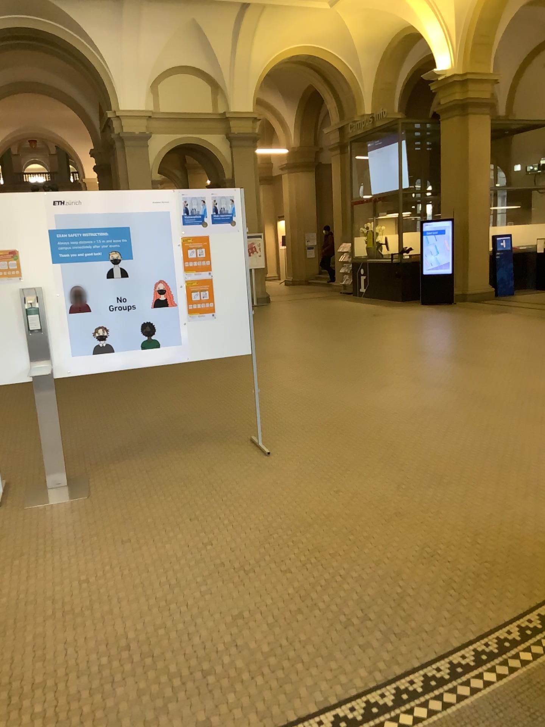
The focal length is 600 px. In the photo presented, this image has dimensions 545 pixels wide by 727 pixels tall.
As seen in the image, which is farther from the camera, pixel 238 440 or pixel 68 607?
pixel 238 440

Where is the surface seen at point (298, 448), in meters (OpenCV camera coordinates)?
(0.20, 0.69, 4.45)

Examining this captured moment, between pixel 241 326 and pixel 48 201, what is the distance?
1538 millimetres

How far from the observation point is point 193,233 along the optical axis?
4.21 m

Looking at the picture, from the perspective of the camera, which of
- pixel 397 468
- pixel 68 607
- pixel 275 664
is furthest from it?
pixel 397 468

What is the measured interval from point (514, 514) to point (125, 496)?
229 centimetres

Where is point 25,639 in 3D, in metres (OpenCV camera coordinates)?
(-1.00, 1.15, 2.45)

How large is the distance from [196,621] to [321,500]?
4.22 ft

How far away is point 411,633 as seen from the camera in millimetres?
2342

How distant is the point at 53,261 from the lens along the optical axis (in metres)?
3.89

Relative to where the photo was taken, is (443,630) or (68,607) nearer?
(443,630)

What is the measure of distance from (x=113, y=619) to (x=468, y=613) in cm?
147

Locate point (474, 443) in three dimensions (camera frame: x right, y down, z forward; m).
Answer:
(1.47, 0.63, 4.37)

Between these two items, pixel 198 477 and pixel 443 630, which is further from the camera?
pixel 198 477

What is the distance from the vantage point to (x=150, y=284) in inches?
164

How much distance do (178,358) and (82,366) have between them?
0.65 m

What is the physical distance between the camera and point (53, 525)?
136 inches

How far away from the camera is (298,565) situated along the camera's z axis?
2887mm

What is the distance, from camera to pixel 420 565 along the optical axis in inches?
111

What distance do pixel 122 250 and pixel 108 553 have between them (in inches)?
77.9

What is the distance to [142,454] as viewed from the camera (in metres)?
4.53

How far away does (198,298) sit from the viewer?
14.1ft

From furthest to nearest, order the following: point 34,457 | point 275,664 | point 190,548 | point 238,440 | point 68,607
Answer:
1. point 238,440
2. point 34,457
3. point 190,548
4. point 68,607
5. point 275,664
